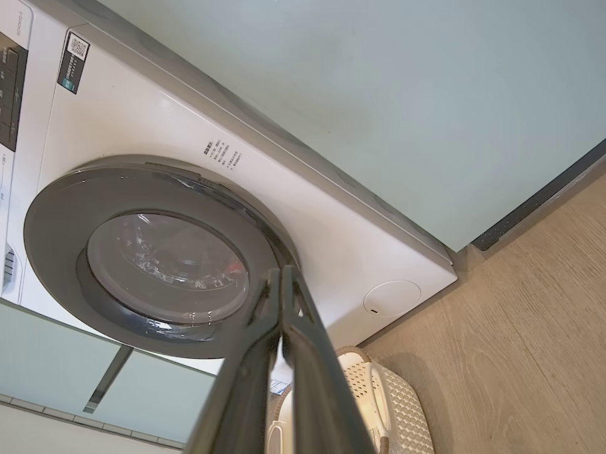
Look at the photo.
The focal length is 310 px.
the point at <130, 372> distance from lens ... 795 mm.
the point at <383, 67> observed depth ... 369 mm.
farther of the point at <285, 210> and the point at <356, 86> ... The point at <285, 210>.
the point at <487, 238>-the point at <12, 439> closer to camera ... The point at <487, 238>.
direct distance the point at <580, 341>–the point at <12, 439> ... 1421 mm.
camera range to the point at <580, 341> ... 429 mm.
